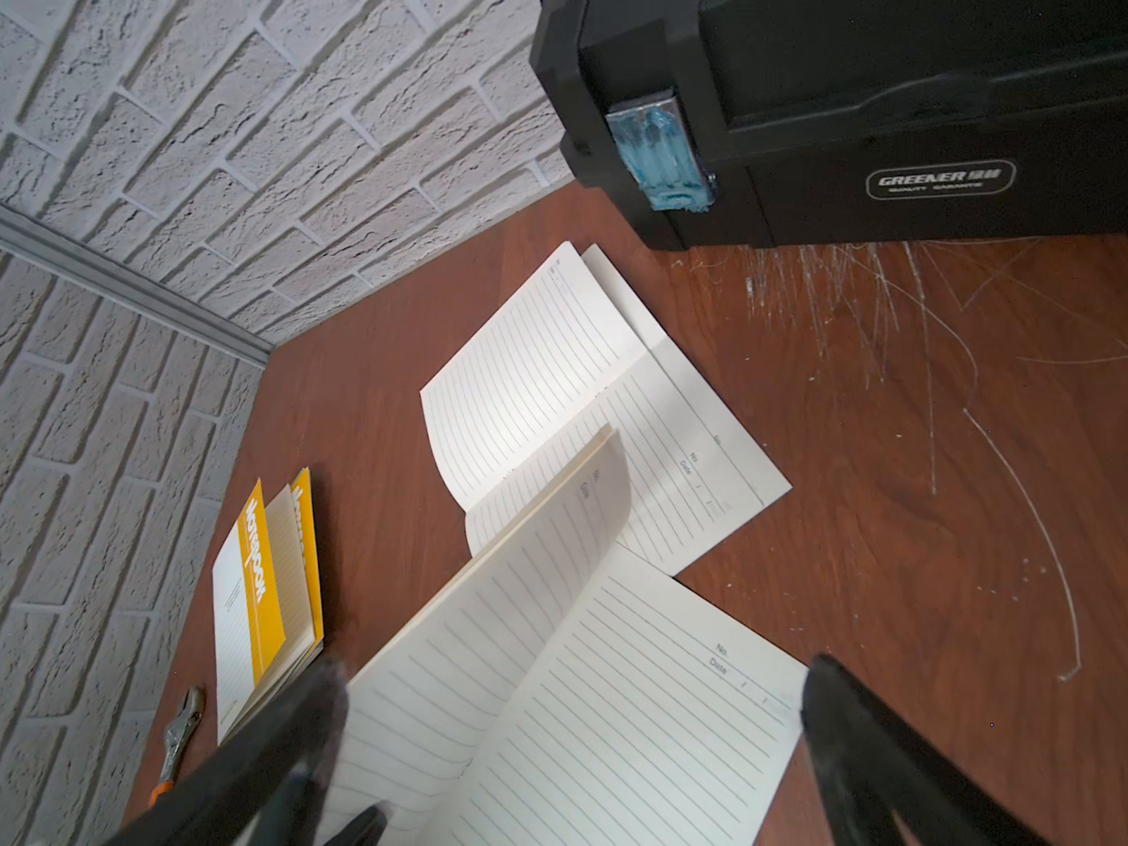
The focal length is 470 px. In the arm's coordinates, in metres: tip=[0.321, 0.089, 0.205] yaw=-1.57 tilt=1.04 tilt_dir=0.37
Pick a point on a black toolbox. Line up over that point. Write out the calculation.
Black toolbox: at (949, 110)
Where the gripper would land: (782, 683)
Error right in the picture ≈ 0.118 m
Error up in the picture ≈ 0.189 m
Picture right, in the arm's axes = (cos(yaw), sin(yaw)) = (cos(-1.57), sin(-1.57)) = (0.001, -1.000)
Picture up, in the arm's axes = (-sin(yaw), cos(yaw)) = (1.000, 0.001)
Move = error right × picture right + error up × picture up = 0.118 × (0.001, -1.000) + 0.189 × (1.000, 0.001) = (0.189, -0.118) m
Target = tip + move = (0.321, 0.089) + (0.189, -0.118) = (0.510, -0.029) m
Length of the move = √(0.189² + (-0.118)²) = 0.223 m
Lined up already (within 0.02 m)? 0.223 ≥ 0.02, so no
